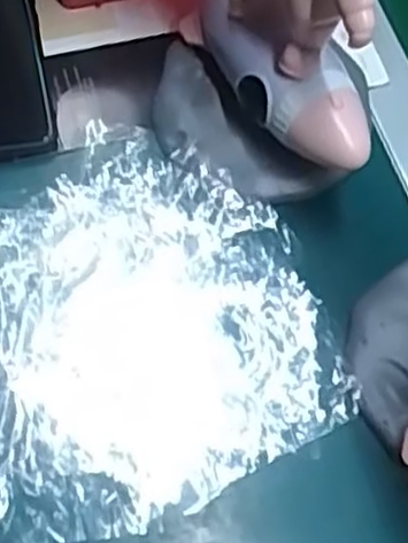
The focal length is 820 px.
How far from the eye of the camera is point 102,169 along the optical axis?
450 millimetres

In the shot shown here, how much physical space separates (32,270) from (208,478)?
138 millimetres

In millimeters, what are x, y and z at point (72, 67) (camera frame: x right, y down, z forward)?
(-77, -121, 475)

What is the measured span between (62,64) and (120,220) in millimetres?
109

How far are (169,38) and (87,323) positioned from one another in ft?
0.596

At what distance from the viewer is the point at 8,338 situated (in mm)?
412

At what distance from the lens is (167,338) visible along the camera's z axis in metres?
0.425

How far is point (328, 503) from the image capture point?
1.360 ft

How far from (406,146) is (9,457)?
0.311m

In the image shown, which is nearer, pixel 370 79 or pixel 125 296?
pixel 125 296

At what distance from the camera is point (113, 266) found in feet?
1.419

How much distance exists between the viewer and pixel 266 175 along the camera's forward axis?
1.510 feet

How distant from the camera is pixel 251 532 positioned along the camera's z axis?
1.329ft

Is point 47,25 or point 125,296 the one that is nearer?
point 125,296

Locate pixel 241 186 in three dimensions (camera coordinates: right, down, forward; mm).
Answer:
(21, -47, 458)

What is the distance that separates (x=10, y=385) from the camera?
15.87 inches

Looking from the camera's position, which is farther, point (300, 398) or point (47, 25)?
point (47, 25)

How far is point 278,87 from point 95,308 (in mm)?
145

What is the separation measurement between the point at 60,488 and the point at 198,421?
7.5 centimetres

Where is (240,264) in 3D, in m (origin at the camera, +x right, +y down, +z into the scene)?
(0.019, -0.004, 0.446)

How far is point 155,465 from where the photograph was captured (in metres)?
0.404
